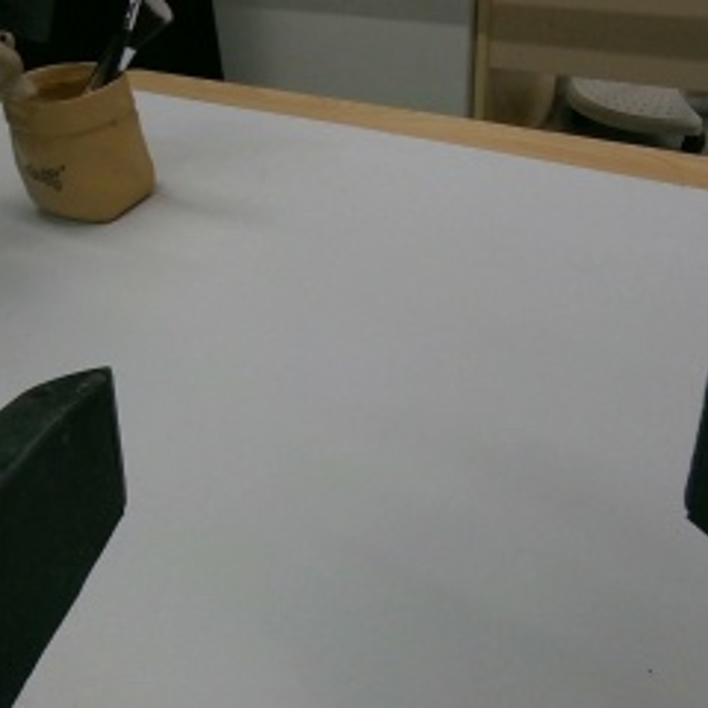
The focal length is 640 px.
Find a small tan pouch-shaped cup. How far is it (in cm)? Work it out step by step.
Location: (81, 148)
Endpoints: (55, 67), (101, 220)
Apparent size = sqrt((101 - 55)**2 + (220 - 67)**2) = 160 px
Physical size ~ 10.1 cm
Depth = focal length * physical size / apparent size = 640 * 10.1 / 160 = 40.4 cm
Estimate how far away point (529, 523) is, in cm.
21.7
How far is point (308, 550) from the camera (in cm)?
21.6
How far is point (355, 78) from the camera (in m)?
1.588
